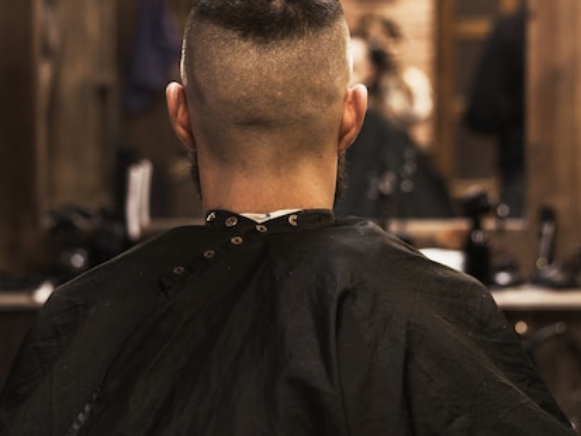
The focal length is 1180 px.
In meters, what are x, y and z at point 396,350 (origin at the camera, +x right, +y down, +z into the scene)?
(0.12, 0.16, 1.39)

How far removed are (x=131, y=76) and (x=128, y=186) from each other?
2052mm

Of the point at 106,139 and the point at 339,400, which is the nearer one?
the point at 339,400

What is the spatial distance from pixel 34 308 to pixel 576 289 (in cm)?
152

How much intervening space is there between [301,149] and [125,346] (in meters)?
0.35

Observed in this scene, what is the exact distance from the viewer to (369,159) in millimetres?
3923

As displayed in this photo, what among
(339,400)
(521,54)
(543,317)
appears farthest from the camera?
(521,54)

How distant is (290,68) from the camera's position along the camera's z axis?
1526mm

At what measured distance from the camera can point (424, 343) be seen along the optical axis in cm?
141

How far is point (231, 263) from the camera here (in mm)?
1477

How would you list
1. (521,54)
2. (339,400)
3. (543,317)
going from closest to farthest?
1. (339,400)
2. (543,317)
3. (521,54)

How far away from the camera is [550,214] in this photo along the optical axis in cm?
360

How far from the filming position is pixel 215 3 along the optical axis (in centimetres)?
153

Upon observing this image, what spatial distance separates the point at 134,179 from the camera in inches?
140

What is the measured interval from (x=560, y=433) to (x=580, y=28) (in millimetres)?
2374

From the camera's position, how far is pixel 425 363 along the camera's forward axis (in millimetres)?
1400

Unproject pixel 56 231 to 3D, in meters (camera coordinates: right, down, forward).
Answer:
(-0.71, 0.04, 3.57)

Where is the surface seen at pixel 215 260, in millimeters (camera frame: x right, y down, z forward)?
(-94, 54, 1489)

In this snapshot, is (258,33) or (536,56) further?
(536,56)

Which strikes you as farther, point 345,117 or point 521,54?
point 521,54

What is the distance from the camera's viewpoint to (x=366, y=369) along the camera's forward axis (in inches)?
54.4

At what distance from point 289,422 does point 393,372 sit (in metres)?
0.14

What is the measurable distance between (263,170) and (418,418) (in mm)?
386
